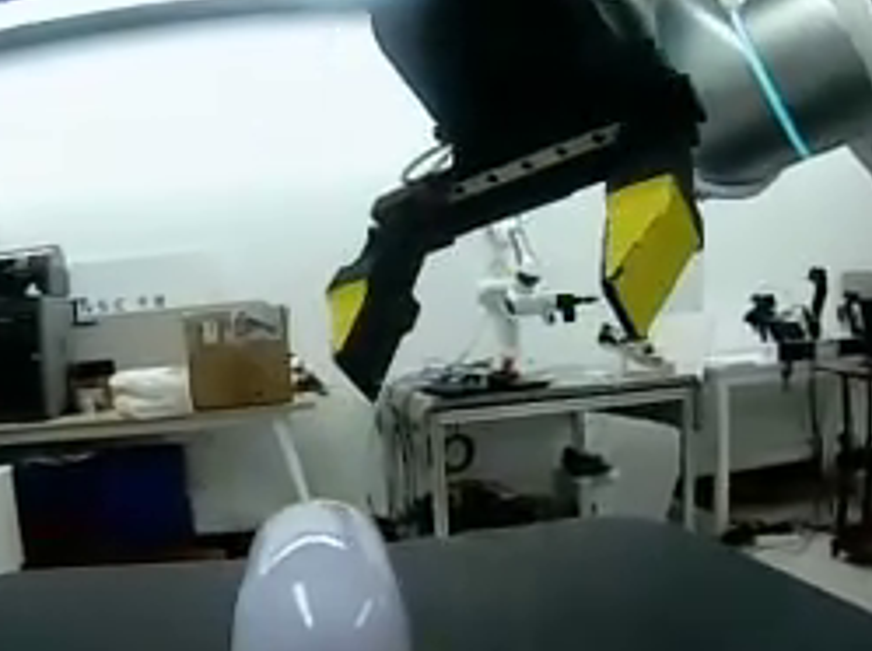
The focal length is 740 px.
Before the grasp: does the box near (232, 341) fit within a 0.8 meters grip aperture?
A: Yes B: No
A: Yes
